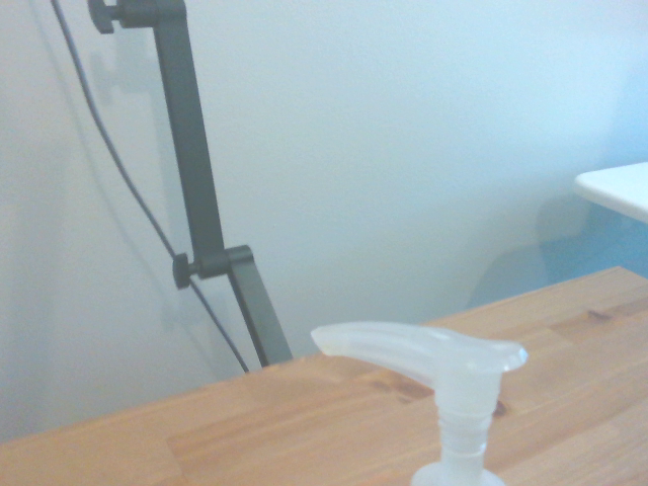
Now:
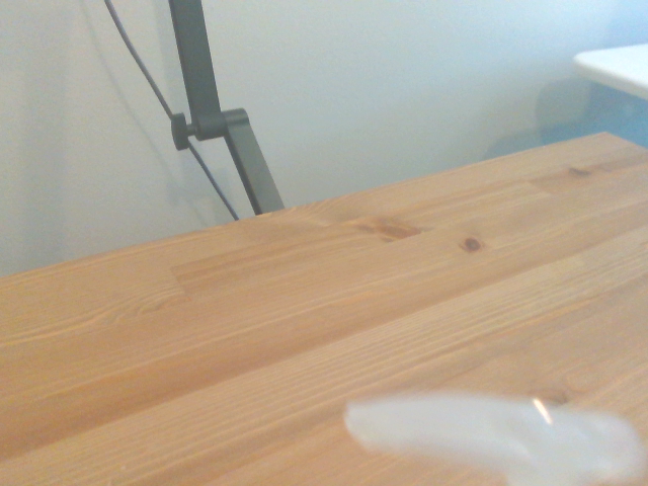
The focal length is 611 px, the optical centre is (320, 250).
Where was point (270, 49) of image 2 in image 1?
[274, 175]
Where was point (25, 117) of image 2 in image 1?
[19, 249]
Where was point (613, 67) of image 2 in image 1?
[614, 191]
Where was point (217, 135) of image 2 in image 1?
[220, 272]
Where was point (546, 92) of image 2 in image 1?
[545, 210]
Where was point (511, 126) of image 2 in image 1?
[512, 242]
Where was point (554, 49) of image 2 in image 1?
[552, 169]
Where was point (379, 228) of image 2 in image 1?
[395, 385]
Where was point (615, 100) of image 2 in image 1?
[613, 216]
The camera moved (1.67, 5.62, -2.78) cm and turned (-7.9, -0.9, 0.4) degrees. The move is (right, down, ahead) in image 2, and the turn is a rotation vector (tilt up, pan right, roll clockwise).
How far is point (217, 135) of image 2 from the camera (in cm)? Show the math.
In image 1: (220, 272)
Lens distortion: small
Corrected for the turn = (220, 272) rotated by (7.9, 0.9, -0.4) degrees = (229, 188)
Shift in y = 188 - 135 = 53 px
Pixels from centre = 188 - 250 = -62 px
Depth = (focal length * move down - pixels from centre * move ahead) / shift = (611 * 5.62 - (-62) * (-2.78)) / 53 = (3433.82 - 172.36) / 53 = 3261.46 / 53 = 61.5 cm
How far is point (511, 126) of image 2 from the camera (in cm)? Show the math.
In image 1: (512, 242)
Lens distortion: small
Corrected for the turn = (512, 242) rotated by (7.9, 0.9, -0.4) degrees = (525, 155)
Shift in y = 155 - 126 = 29 px
Pixels from centre = 155 - 250 = -95 px
Depth = (focal length * move down - pixels from centre * move ahead) / shift = (611 * 5.62 - (-95) * (-2.78)) / 29 = (3433.82 - 264.1) / 29 = 3169.72 / 29 = 109.3 cm
